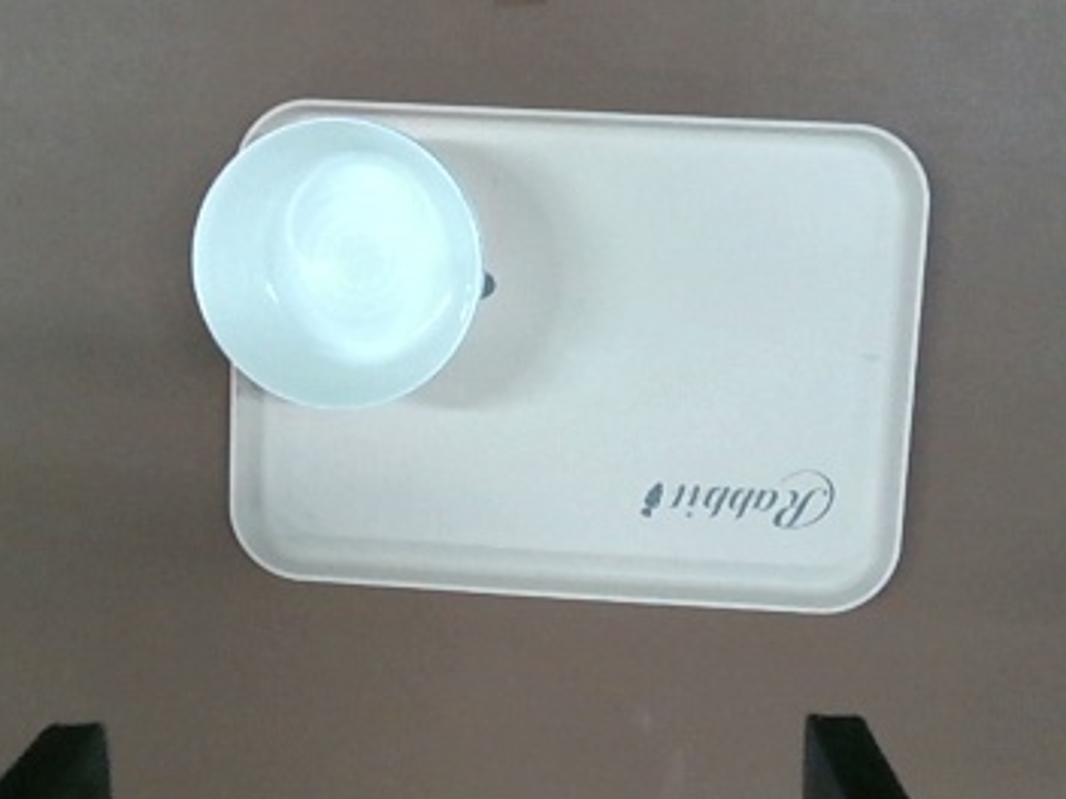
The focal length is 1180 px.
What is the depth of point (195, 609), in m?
0.553
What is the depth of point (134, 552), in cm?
55.2
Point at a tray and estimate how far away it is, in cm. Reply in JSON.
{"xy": [664, 419], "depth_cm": 53.1}
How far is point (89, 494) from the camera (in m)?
0.550
